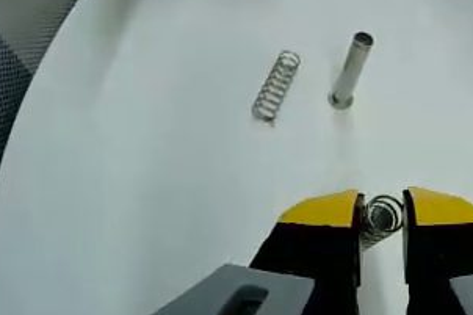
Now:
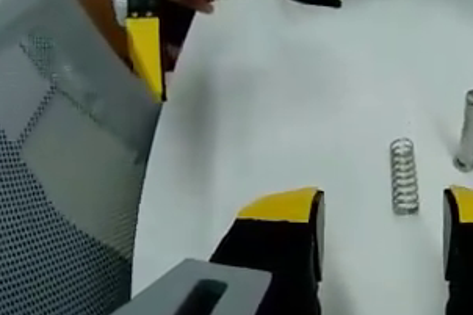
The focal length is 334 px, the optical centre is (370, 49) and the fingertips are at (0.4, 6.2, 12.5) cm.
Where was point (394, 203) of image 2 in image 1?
[254, 105]
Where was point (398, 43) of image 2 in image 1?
out of view
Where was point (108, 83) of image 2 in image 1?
out of view
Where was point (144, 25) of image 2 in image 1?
out of view
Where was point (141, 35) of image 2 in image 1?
out of view
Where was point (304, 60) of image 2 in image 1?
out of view
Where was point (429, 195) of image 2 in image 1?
[291, 113]
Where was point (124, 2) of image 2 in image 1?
out of view
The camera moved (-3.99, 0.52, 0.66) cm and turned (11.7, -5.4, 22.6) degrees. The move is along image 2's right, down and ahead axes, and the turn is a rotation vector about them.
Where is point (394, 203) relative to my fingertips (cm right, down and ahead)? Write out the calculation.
In image 1: (254, 105)
Lens distortion: too large to triangulate
Estimated depth ≈ 18.2 cm
Right of the camera ≈ 1.4 cm
Down from the camera ≈ 9.1 cm
Offset = (right, down, depth) − fingertips = (1.4, 9.1, 18.2) − (0.4, 6.2, 12.5) = (1.0, 2.9, 5.7) cm
If I closed now, would that point be between the fingertips? no
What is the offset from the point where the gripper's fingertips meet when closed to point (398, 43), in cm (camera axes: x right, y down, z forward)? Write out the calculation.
In image 1: out of view, so can't triangulate
Estimated depth ≈ 36.1 cm
Right of the camera = (x − centre x) × depth ÷ focal length = (398 − 370) × 36.1 ÷ 334 = 3.0 cm
Down from the camera = (y − centre y) × depth ÷ focal length = (43 − 49) × 36.1 ÷ 334 = -0.6 cm
Offset = (right, down, depth) − fingertips = (3.0, -0.6, 36.1) − (0.4, 6.2, 12.5) = (2.6, -6.8, 23.6) cm
If I closed now, would that point be between the fingertips? no
